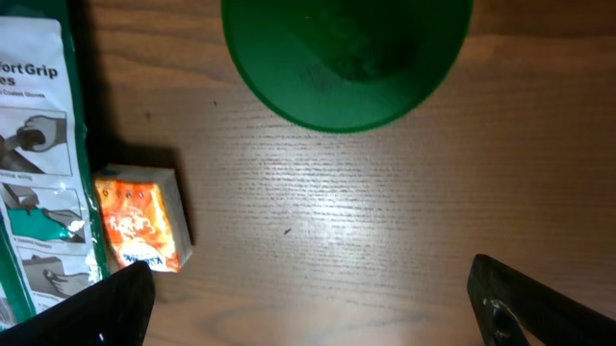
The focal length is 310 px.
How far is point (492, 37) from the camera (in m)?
0.150
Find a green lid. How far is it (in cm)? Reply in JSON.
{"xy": [343, 61], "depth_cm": 8.7}
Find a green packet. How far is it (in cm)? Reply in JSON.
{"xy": [52, 246], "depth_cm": 20.3}
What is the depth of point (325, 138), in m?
0.187
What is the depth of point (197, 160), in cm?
20.8
